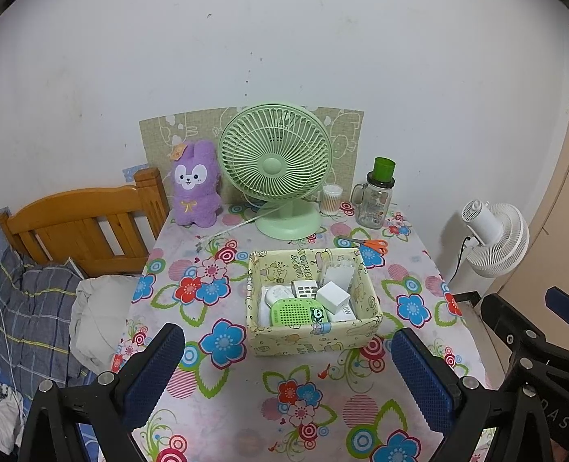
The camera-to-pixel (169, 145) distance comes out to 606 mm.
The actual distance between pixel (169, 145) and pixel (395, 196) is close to 709 mm.
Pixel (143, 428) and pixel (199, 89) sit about 715 mm from each other.
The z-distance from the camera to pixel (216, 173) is 610 mm.
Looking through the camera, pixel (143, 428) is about 251 mm away.
